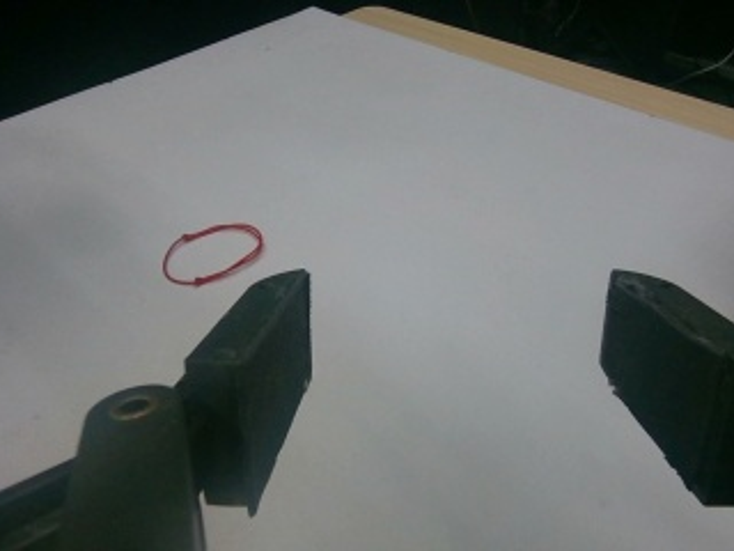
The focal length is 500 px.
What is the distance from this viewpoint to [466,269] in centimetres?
27.5

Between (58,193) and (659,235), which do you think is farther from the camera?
(58,193)

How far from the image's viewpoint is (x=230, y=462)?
0.068 m

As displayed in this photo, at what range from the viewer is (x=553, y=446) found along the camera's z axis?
0.199 m

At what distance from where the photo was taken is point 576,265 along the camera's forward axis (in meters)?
0.270

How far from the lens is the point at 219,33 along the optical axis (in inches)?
22.68

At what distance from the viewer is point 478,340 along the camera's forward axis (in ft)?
0.788

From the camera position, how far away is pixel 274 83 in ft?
1.506

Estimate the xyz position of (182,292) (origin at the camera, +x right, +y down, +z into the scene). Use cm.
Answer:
(-10.0, 0.9, 28.1)

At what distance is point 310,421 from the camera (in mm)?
219

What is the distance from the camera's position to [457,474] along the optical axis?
0.195 metres

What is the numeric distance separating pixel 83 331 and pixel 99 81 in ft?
1.171

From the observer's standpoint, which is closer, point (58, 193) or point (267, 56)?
point (58, 193)

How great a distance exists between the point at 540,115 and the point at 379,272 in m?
0.212

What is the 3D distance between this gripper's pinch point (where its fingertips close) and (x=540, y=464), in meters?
0.119

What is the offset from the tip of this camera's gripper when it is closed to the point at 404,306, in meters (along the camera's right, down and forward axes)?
(0.001, 0.010, 0.149)

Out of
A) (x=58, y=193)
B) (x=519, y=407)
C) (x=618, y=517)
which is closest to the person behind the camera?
(x=618, y=517)

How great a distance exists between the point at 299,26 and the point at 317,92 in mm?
167

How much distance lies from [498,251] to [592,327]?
6.9cm

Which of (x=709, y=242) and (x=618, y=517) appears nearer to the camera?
(x=618, y=517)

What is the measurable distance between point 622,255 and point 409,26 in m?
0.411

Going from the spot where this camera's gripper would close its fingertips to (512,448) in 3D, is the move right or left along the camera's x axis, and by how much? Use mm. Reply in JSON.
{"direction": "right", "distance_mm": 41}

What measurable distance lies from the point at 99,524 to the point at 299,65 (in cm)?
49.3

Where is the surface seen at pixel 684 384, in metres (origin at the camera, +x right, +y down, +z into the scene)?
(0.048, 0.017, 0.071)

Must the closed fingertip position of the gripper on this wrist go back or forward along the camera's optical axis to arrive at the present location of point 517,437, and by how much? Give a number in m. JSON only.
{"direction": "forward", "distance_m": 0.092}

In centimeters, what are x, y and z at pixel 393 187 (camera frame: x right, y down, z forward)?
(1.8, -5.9, 33.6)

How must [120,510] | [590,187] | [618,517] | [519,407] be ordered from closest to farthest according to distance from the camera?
1. [120,510]
2. [618,517]
3. [519,407]
4. [590,187]
